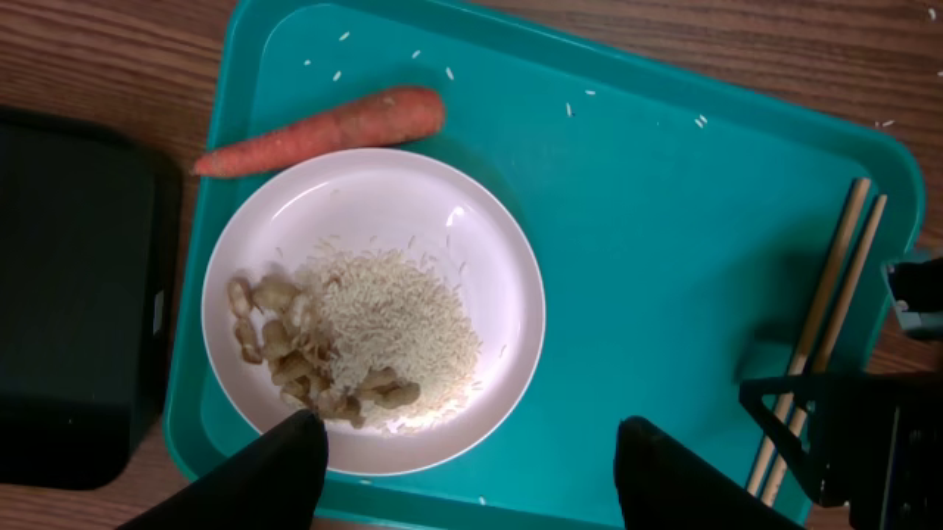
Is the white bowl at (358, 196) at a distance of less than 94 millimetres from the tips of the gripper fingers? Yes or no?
No.

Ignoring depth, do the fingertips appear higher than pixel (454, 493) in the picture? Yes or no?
Yes.

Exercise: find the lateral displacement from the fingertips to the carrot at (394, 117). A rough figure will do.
Roughly 4 centimetres to the left for the carrot at (394, 117).

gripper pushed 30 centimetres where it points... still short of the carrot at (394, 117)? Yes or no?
No.

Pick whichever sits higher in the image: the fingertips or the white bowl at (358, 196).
The white bowl at (358, 196) is higher in the image.

